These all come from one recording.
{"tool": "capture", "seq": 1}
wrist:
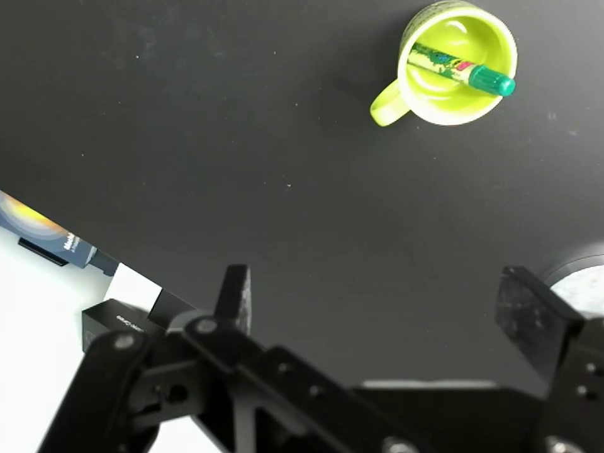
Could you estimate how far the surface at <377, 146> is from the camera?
Somewhere near 0.51 metres.

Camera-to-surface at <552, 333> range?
Maybe 0.13 metres.

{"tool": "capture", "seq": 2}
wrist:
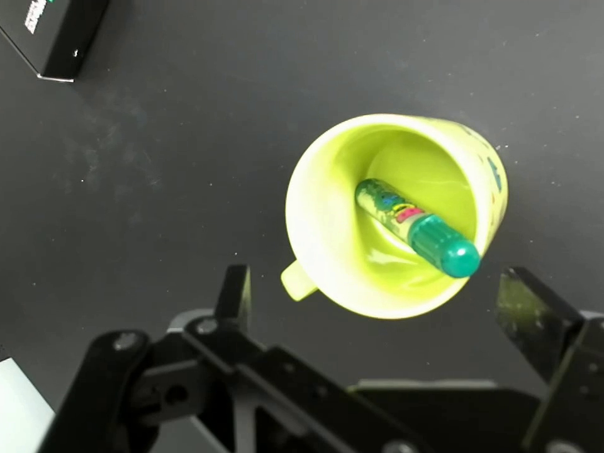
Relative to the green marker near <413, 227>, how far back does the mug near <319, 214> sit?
My estimate is 0.04 metres.

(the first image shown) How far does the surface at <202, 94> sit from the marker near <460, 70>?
The distance is about 0.27 metres.

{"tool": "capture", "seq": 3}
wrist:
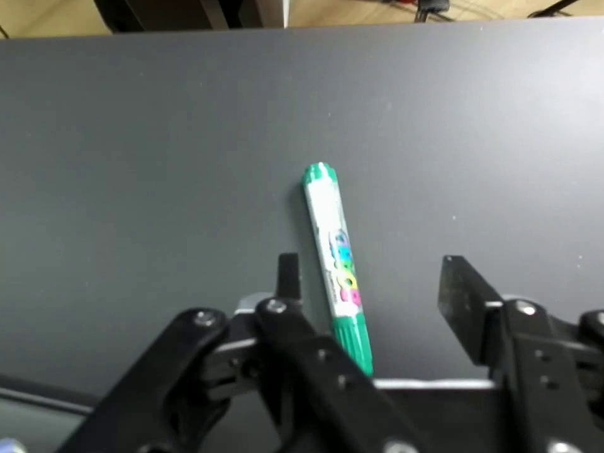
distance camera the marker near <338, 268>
Roughly 0.25 metres from the viewpoint.

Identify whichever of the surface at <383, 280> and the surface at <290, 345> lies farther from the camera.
The surface at <383, 280>, it's more distant.

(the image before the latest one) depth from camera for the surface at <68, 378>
Around 0.51 metres.

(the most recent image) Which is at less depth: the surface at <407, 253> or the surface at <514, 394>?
The surface at <514, 394> is closer.

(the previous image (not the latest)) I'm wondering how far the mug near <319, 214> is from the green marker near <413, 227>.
Straight line: 0.05 metres.

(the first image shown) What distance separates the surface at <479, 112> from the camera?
0.37 metres, roughly.

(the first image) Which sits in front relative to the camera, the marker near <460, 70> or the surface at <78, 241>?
The marker near <460, 70> is closer to the camera.

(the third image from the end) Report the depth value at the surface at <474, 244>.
It's about 0.55 metres away.

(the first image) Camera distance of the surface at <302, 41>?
It's about 0.46 metres away.

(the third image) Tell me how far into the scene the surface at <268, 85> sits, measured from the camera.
0.29 metres from the camera.

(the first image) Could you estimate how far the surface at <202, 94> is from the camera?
The depth is 0.51 metres.

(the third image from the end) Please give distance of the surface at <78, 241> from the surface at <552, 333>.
Straight line: 1.03 metres.

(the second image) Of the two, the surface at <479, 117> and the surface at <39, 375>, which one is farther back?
The surface at <39, 375> sits farther back.

